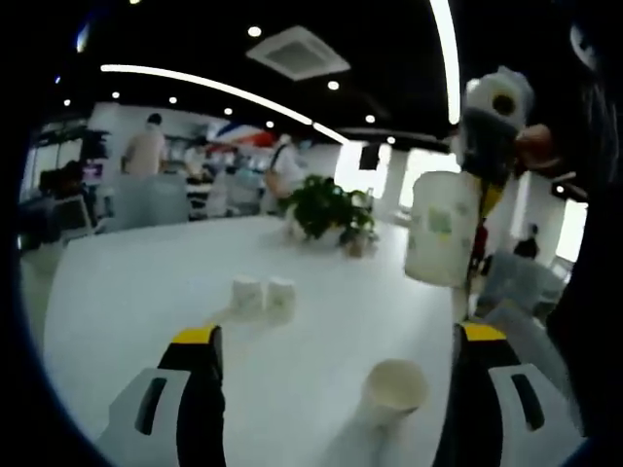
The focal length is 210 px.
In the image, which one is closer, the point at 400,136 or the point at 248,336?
the point at 248,336

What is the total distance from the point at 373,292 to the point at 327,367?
12.78 inches

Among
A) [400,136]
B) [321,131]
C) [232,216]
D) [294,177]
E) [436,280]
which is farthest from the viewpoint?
[321,131]

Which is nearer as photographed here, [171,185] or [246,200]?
[171,185]

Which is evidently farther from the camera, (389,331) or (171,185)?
(171,185)

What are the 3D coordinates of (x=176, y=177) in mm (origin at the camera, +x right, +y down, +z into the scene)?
(-807, -319, 817)

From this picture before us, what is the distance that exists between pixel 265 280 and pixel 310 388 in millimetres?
344

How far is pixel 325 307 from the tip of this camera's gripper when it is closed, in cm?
36.8

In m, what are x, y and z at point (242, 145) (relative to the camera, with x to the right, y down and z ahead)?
(-2.339, -2.449, 4.680)

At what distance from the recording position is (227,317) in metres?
0.356

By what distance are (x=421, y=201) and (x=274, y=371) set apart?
0.304 metres

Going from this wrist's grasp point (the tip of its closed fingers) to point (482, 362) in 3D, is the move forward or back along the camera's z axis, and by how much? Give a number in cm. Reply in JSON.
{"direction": "back", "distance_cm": 6.8}

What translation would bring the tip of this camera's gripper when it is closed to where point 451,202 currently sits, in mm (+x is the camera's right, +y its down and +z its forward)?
(93, -78, 13)

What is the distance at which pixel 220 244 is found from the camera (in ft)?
2.324

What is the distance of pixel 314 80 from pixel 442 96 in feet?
7.035

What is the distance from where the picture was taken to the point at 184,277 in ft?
1.435

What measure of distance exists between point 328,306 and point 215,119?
541.7 centimetres

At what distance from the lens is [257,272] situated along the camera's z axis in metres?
0.570

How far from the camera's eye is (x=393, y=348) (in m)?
0.360

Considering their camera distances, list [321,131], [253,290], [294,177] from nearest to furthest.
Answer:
[253,290], [294,177], [321,131]

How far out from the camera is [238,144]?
459.3 cm

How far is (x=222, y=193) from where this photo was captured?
6.660ft

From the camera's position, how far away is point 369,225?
0.902 m

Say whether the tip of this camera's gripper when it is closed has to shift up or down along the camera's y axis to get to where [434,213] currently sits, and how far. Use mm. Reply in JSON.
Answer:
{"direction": "up", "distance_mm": 70}

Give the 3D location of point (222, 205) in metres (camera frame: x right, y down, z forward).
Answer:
(-1.208, -0.366, 2.039)

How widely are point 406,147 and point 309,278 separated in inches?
207.22

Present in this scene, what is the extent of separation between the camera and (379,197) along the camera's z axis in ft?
17.052
